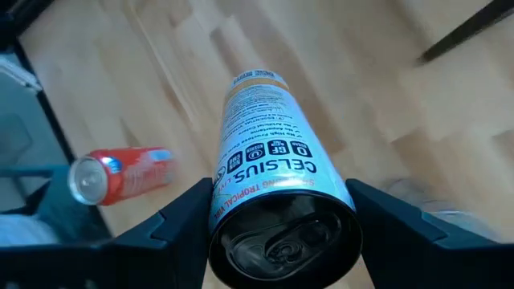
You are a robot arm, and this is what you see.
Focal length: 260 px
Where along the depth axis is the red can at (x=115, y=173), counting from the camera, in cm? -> 28.9
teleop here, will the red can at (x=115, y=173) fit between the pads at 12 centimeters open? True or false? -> true
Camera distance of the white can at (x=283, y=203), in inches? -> 3.2
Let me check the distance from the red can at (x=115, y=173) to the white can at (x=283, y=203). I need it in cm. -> 26.8
